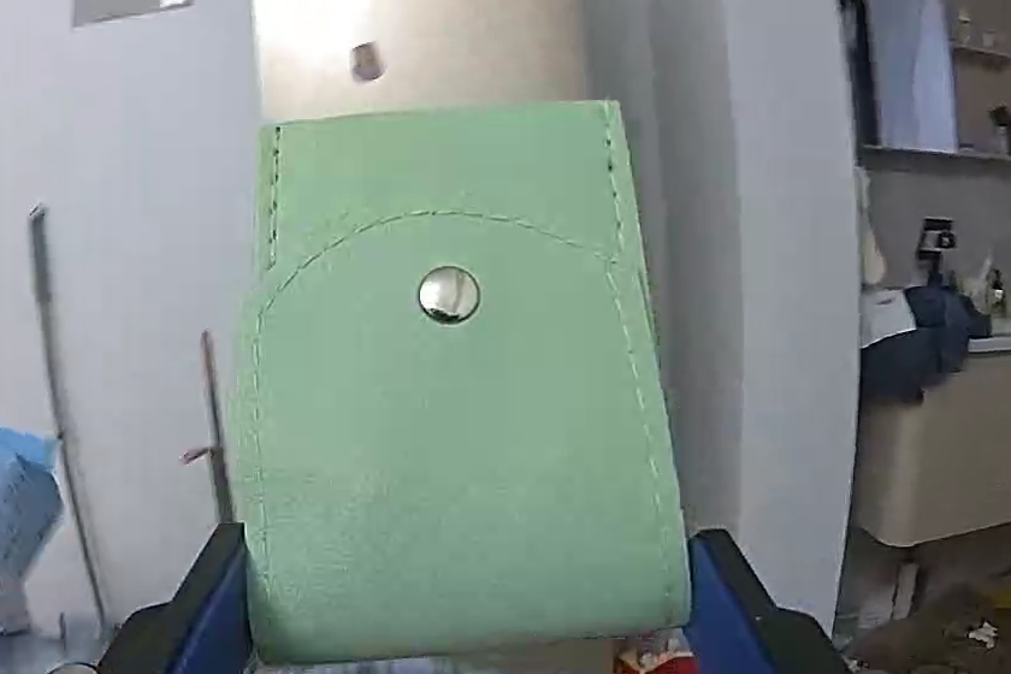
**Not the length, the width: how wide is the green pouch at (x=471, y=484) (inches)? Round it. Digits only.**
3

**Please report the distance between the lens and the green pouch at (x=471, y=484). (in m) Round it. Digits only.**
0.11

